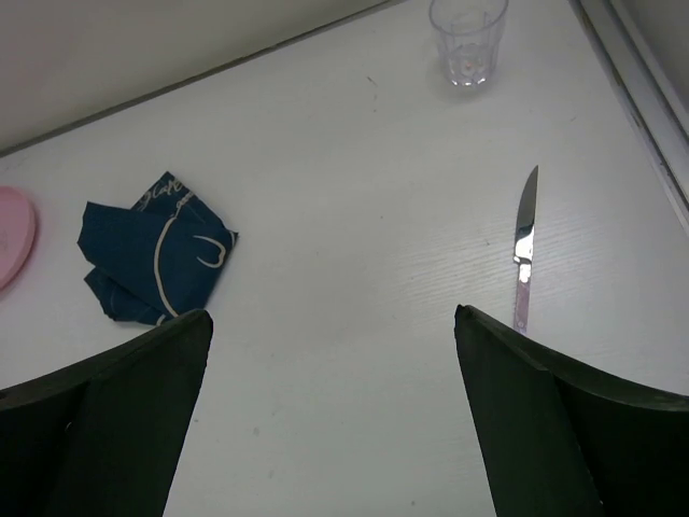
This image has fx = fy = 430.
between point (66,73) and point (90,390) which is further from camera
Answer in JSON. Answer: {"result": "point (66,73)"}
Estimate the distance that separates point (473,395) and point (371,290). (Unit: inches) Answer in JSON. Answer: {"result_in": 13.7}
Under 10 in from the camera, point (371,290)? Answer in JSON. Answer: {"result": false}
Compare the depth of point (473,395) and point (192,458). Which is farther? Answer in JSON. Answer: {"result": "point (192,458)"}
